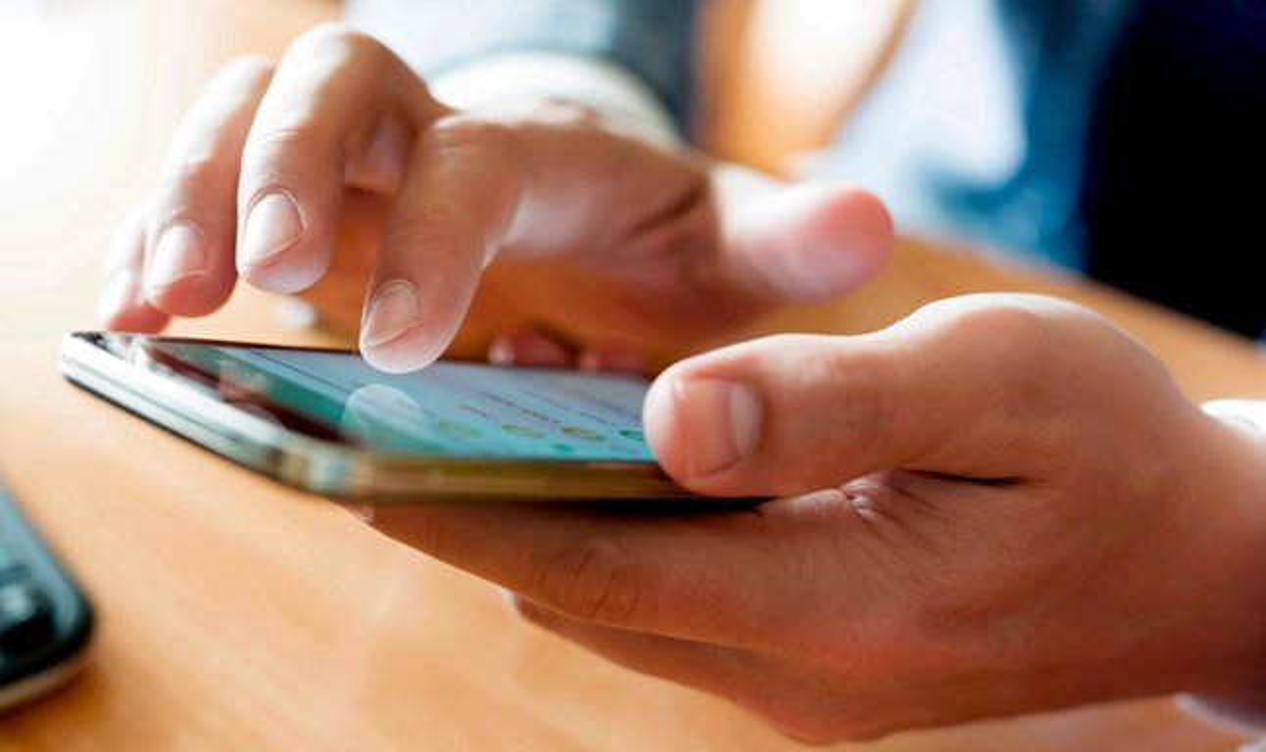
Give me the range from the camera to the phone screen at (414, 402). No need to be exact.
Roughly 24 centimeters.
